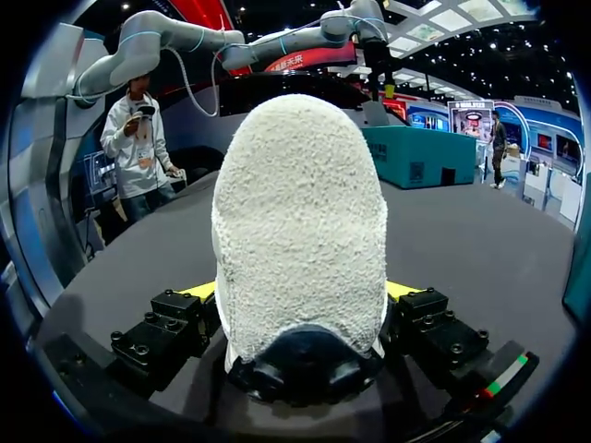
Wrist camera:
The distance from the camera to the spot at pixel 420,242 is 7.9 in.
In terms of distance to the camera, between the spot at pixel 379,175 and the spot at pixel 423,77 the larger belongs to the spot at pixel 423,77.
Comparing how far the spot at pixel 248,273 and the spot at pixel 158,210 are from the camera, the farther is the spot at pixel 158,210.
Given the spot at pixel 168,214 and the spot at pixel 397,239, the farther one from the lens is the spot at pixel 168,214.
